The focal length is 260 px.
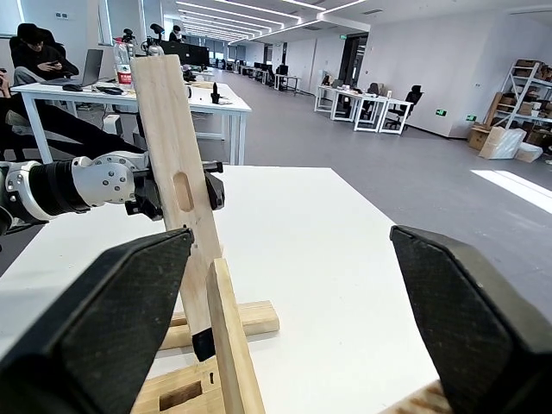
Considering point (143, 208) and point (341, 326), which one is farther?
point (341, 326)

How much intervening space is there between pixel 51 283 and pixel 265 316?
30.1cm

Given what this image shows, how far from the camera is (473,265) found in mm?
64

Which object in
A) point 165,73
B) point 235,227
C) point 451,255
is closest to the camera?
point 451,255

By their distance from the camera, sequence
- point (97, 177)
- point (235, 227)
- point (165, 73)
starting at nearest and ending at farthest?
point (165, 73) < point (97, 177) < point (235, 227)

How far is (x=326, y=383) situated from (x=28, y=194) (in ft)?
1.224

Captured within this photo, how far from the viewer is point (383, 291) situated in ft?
1.336

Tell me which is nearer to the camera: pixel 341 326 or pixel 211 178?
pixel 211 178

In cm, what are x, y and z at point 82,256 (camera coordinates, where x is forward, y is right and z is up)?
(40.8, -31.9, -5.8)

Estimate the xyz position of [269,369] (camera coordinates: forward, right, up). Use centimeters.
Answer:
(28.3, -1.9, -16.2)

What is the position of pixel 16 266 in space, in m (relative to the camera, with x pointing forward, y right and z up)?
(0.377, -0.393, -0.068)

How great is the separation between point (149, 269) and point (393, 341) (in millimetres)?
340

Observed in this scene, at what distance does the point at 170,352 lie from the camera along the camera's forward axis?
11.33 inches

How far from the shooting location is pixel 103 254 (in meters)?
0.068

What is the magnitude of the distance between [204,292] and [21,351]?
19.3 cm

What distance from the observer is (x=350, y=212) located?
0.627m

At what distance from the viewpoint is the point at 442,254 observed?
69mm

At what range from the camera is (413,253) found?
83 millimetres

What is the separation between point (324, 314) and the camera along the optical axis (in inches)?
14.08

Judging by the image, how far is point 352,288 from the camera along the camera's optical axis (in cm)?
40.7

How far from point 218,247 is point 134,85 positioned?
0.147m

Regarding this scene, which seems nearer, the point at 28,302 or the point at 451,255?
the point at 451,255

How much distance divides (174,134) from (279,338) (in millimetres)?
252
